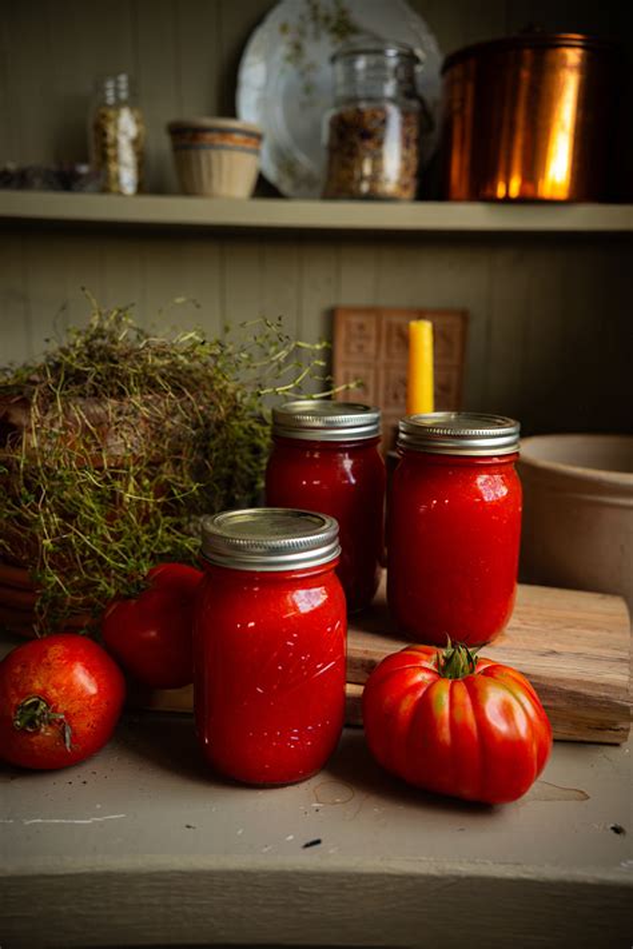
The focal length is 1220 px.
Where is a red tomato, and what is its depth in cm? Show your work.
Position in the image: (456, 724)
Edge pixels: (365, 686), (545, 761)
Size in pixels = √((545 − 365)² + (761 − 686)²) = 195 px
True size ≈ 10.3 cm
Distance from the camera = focal length × true size ÷ size in pixels = 1220 × 10.3 ÷ 195 = 64.4 cm
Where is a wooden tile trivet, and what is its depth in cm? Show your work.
Position in the image: (389, 354)
Edge pixels: (333, 353), (462, 363)
Size in pixels = √((462 − 333)² + (363 − 353)²) = 129 px
True size ≈ 11.5 cm
Distance from the camera = focal length × true size ÷ size in pixels = 1220 × 11.5 ÷ 129 = 108.8 cm
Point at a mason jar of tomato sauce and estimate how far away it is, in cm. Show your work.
Position in the image: (269, 645)
Edge pixels: (269, 784), (271, 509)
Size in pixels = √((271 − 269)² + (784 − 509)²) = 275 px
True size ≈ 14.7 cm
Distance from the camera = focal length × true size ÷ size in pixels = 1220 × 14.7 ÷ 275 = 65.2 cm
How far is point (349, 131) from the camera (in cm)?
92.6
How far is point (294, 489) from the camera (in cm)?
73.5
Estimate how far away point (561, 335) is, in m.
1.077
